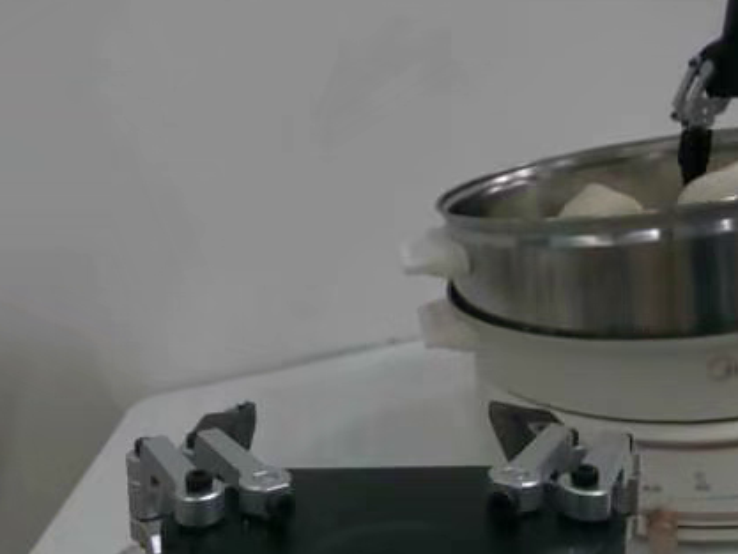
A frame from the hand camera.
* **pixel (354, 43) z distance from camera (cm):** 69
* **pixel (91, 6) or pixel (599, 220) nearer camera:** pixel (599, 220)
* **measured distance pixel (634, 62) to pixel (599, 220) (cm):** 48
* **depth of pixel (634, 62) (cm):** 71
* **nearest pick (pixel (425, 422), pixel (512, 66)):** pixel (425, 422)
